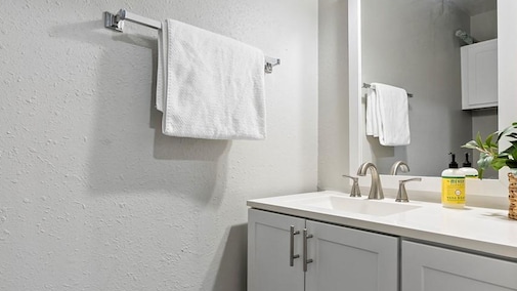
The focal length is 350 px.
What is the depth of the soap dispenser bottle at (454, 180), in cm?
109.5
